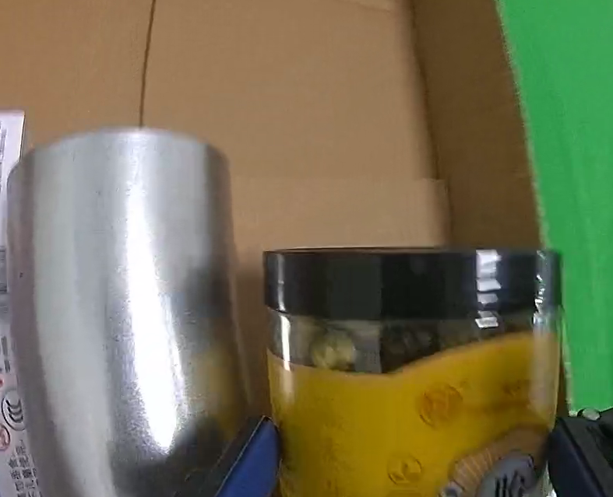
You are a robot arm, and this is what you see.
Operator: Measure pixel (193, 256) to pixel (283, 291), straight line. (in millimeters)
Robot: Approx. 58 mm.
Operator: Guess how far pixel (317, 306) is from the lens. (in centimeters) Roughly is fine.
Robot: Approx. 10 cm.
